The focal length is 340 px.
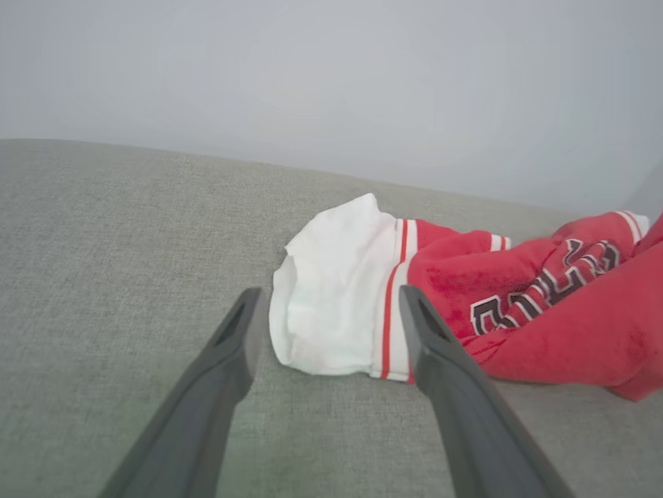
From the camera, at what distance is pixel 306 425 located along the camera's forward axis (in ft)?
0.510

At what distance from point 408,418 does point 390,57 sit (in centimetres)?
39.8

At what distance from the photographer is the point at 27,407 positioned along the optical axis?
144mm

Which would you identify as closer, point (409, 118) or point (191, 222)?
point (191, 222)

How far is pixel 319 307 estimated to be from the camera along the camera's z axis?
19.4 centimetres

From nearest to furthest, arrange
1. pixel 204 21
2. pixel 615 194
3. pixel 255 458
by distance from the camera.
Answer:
pixel 255 458, pixel 204 21, pixel 615 194

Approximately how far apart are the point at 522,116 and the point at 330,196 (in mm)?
373

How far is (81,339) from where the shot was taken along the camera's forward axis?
168 mm

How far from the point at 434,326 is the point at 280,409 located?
10.0 cm

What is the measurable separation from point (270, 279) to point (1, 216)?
0.612 ft

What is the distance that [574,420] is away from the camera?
0.180 m

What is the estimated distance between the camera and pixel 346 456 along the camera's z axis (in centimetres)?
14.9

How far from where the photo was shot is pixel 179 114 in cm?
43.1

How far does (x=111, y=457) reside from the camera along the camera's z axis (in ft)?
0.451

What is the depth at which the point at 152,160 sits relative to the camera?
0.290 metres

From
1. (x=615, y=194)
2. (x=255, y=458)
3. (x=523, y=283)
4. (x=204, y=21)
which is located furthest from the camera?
(x=615, y=194)

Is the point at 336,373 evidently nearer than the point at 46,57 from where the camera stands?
Yes

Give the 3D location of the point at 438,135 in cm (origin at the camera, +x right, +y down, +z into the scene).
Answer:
(15.7, -16.7, 48.9)

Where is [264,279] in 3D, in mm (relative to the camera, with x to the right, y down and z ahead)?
(-41, 19, 209)

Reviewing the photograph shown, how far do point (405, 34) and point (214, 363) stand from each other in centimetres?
43.2

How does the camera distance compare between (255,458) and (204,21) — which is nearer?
(255,458)

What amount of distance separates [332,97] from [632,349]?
394mm

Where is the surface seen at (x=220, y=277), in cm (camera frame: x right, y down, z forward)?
(-6.7, 1.7, 20.6)
